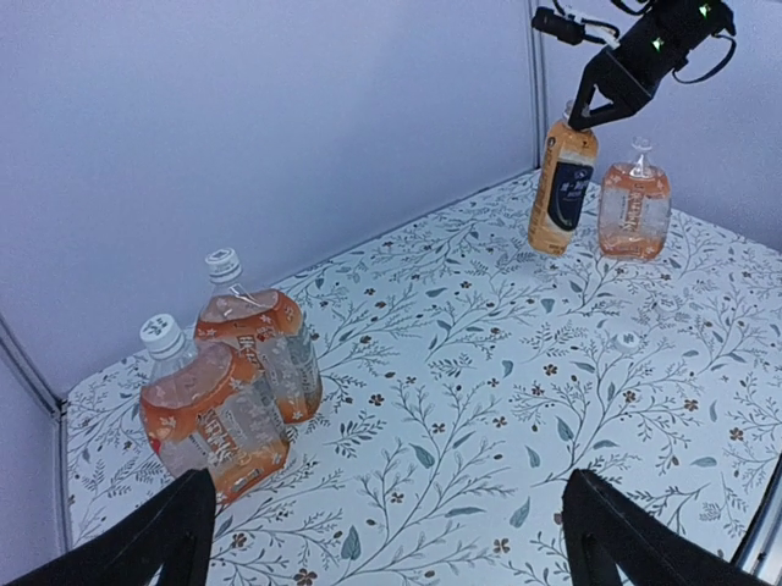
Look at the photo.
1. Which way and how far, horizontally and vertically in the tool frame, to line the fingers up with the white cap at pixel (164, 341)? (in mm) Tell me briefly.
Move the gripper 159 mm left and 61 mm down.
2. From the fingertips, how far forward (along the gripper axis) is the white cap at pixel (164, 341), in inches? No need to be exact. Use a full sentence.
The forward distance from the fingertips along the gripper's pointing direction to the white cap at pixel (164, 341) is 6 in.
